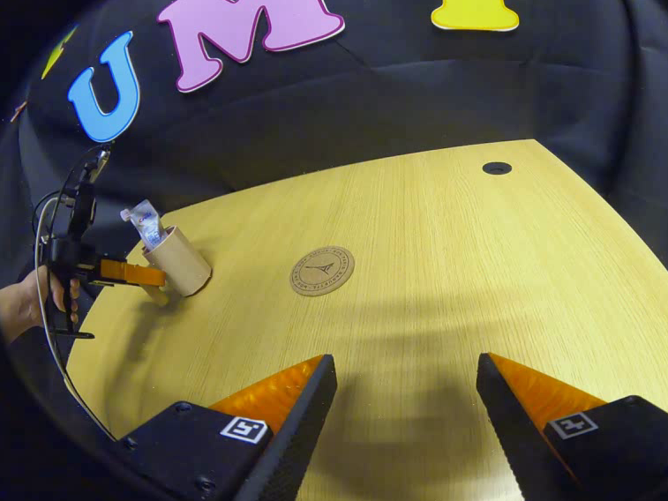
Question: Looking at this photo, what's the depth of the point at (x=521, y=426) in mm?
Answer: The depth is 68 mm.

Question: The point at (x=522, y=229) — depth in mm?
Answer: About 303 mm.

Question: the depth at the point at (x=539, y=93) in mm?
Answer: Roughly 358 mm.

